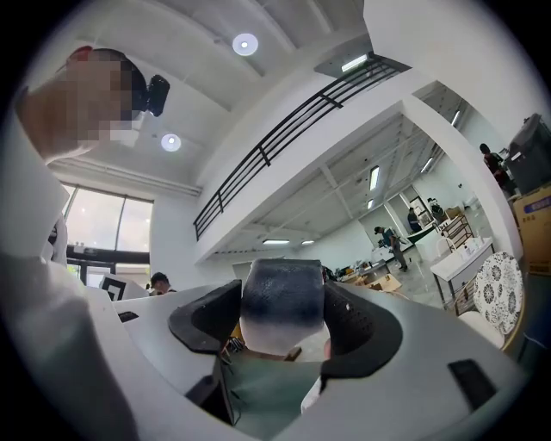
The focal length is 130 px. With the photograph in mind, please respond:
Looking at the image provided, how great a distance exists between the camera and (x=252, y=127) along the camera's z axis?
270.1 cm

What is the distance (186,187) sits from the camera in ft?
12.013

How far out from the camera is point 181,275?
2728 millimetres

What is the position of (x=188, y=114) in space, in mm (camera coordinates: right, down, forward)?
(-2695, -3093, 2700)

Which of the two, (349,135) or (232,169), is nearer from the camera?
(349,135)

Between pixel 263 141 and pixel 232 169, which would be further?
pixel 232 169

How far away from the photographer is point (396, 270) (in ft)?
11.205

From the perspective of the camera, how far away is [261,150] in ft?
7.591

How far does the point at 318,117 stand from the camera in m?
1.725

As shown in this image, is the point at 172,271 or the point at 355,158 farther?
the point at 172,271

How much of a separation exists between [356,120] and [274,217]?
2.437 meters

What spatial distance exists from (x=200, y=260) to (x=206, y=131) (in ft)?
13.012

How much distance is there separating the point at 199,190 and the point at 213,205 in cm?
146.2

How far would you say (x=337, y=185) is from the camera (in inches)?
95.20

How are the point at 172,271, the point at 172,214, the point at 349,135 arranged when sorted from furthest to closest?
1. the point at 172,214
2. the point at 172,271
3. the point at 349,135

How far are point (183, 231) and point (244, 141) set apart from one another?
3.021 metres

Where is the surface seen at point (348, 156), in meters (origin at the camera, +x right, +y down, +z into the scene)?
(1.218, -1.131, 2.036)

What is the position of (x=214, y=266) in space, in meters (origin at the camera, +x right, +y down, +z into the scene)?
(-1.957, 1.412, 3.533)

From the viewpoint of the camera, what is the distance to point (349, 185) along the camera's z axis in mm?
3053

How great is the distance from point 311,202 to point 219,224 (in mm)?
2124

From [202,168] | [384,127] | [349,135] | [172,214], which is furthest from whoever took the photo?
[202,168]

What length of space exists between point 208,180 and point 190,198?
42.42 inches

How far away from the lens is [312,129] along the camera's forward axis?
1.573 m
